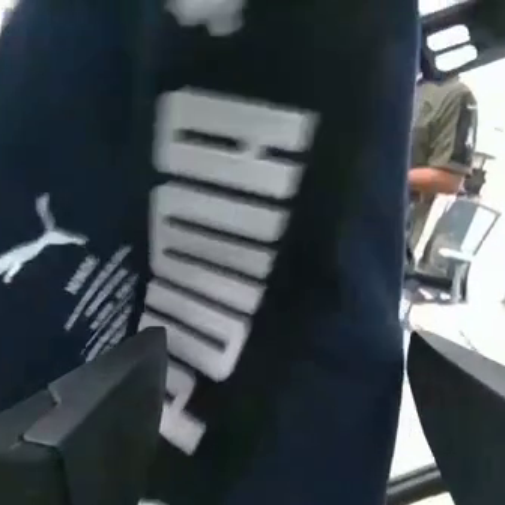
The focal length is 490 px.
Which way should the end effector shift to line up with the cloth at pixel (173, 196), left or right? Left
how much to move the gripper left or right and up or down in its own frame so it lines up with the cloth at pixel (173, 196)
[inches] Left: 1.1 in and up: 1.3 in
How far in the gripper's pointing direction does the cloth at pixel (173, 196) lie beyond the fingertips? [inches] 0.7 in
